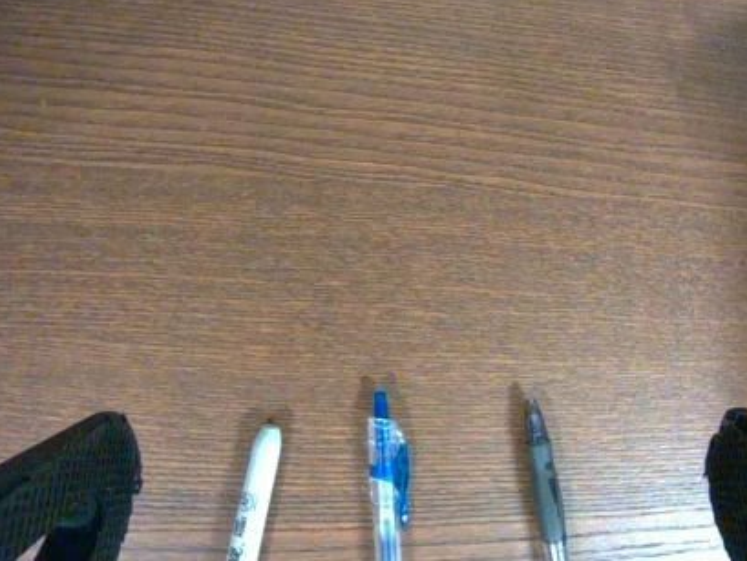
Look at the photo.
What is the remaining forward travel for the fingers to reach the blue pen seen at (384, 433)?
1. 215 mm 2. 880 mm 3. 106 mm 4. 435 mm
3. 106 mm

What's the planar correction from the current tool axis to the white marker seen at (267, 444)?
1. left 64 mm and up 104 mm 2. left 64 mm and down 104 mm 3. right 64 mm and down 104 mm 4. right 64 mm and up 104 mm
2. left 64 mm and down 104 mm

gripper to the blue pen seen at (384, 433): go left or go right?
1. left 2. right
1. left

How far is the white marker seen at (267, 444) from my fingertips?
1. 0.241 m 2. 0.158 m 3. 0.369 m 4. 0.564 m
2. 0.158 m

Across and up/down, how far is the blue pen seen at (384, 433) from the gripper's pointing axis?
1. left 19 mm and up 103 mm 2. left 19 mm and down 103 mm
2. left 19 mm and down 103 mm

